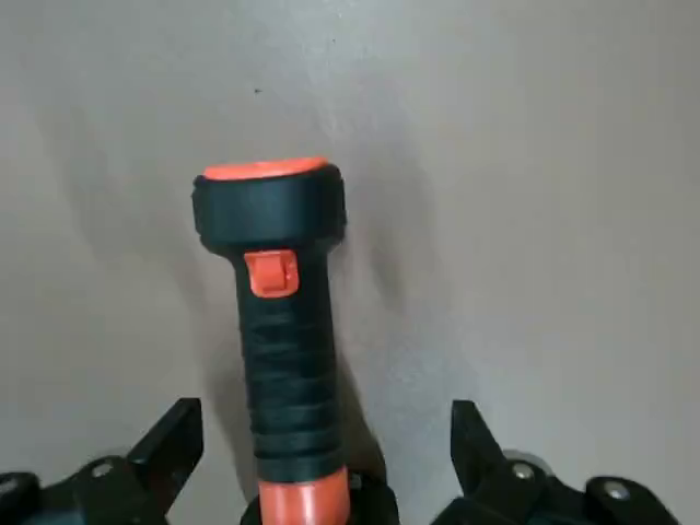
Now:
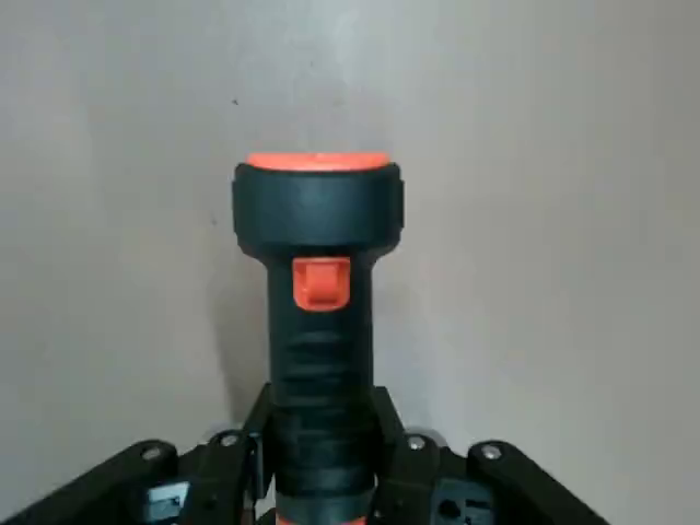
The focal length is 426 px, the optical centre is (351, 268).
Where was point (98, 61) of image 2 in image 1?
[104, 74]
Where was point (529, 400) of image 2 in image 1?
[616, 388]
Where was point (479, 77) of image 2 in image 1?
[516, 29]
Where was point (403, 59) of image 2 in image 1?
[428, 22]
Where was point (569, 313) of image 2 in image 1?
[651, 283]
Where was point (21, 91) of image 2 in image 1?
[30, 117]
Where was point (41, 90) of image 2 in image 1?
[49, 113]
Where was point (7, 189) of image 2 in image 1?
[27, 222]
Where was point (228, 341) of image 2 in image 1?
hidden
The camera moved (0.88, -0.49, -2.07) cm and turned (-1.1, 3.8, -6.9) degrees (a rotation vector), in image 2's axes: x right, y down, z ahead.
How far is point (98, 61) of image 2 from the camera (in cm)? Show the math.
In image 1: (104, 74)
Lens distortion: small
Corrected for the turn = (104, 74) rotated by (1.1, -3.8, 6.9) degrees = (89, 24)
Disparity in y = 24 - 61 = -37 px
Pixels from centre = 24 - 268 = -244 px
Depth = (focal length × move down - pixels from centre × move ahead) / disparity = (426 × (-0.49) - (-244) × (-2.07)) / (-37) = (-208.74 - 505.08) / (-37) = -713.82 / (-37) = 19.3 cm
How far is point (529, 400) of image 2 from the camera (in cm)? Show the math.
In image 1: (616, 388)
Lens distortion: small
Corrected for the turn = (616, 388) rotated by (1.1, -3.8, 6.9) degrees = (562, 403)
Disparity in x = 562 - 529 = 33 px
Pixels from centre = 562 - 351 = 211 px
Depth = (focal length × move right - pixels from centre × move ahead) / disparity = (426 × 0.88 - 211 × (-2.07)) / 33 = (374.88 - (-436.77)) / 33 = 811.65 / 33 = 24.6 cm
